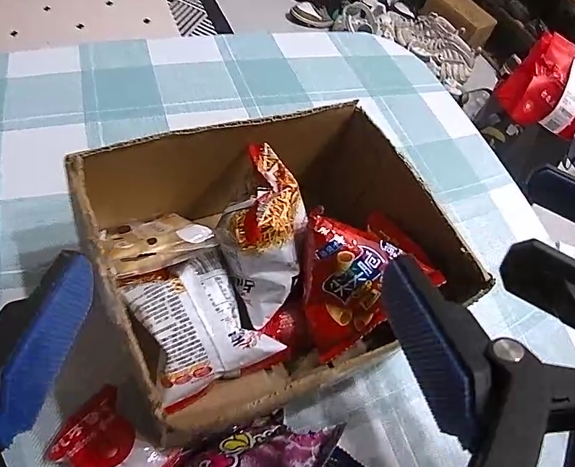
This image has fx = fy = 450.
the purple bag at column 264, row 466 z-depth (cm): 22.3
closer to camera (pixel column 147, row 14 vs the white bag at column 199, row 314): white bag at column 199, row 314
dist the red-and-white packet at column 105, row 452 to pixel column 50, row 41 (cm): 119.8
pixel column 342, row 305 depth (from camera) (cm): 26.9
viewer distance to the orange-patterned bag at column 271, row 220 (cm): 24.7
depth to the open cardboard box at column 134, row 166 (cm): 24.8
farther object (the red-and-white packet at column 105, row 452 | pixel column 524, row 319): pixel column 524, row 319
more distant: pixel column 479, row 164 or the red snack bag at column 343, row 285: pixel column 479, row 164
